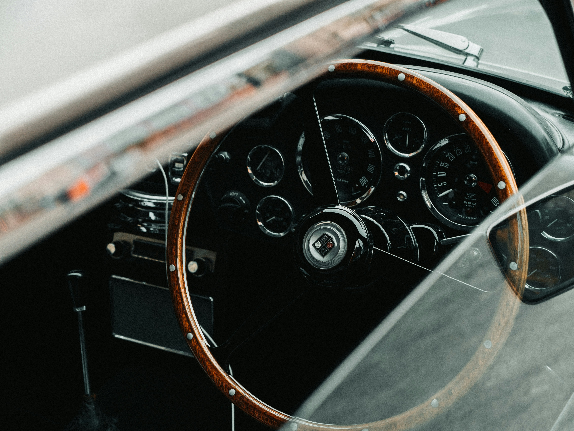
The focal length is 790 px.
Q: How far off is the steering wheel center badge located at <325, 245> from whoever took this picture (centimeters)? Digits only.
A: 81.6
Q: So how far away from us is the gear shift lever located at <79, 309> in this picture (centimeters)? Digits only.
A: 114.2
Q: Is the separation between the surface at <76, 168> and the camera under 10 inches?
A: Nope.
